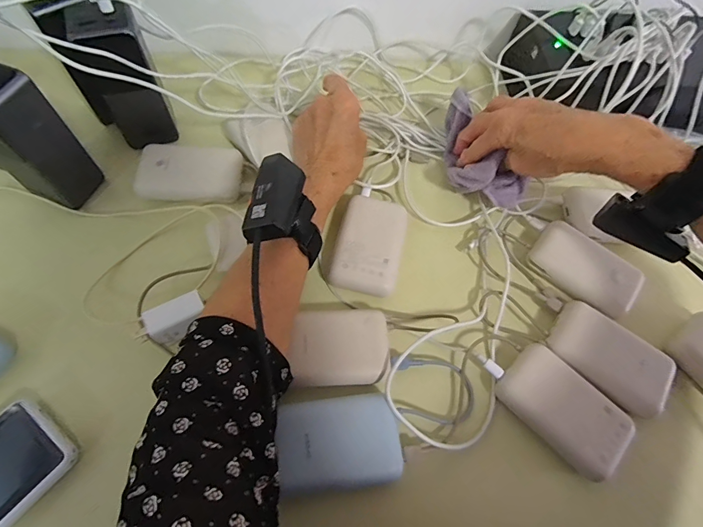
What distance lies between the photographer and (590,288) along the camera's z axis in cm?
37.0

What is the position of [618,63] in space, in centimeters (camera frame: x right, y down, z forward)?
(27.6, -20.7, 39.5)

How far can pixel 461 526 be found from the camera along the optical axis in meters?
0.317

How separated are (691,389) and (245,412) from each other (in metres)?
0.400

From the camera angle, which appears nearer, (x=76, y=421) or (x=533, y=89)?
(x=76, y=421)

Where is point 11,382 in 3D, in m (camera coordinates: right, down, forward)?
(-0.272, 0.095, 0.306)

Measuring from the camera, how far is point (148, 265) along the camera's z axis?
36.7cm

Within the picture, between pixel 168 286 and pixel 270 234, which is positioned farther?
pixel 168 286

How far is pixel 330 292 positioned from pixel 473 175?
186 mm

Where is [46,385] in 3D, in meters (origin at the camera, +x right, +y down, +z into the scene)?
(-0.252, 0.101, 0.315)

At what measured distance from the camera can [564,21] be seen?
45.4 cm

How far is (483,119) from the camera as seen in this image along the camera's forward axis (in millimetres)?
391

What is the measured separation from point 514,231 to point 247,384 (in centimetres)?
32.8

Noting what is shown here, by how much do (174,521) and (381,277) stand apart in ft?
0.770

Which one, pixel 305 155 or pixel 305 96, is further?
pixel 305 96

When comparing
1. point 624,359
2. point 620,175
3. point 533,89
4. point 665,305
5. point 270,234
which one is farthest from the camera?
point 533,89

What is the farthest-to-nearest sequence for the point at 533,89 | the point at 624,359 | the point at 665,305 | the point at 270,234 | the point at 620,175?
1. the point at 533,89
2. the point at 665,305
3. the point at 624,359
4. the point at 620,175
5. the point at 270,234

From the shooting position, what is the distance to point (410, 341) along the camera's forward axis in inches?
14.13

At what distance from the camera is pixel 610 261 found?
37.6 centimetres

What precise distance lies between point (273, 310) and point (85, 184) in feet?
0.838

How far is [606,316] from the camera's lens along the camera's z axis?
36.1 centimetres

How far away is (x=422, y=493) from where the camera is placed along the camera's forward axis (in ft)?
1.074

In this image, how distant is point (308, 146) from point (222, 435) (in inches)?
10.73
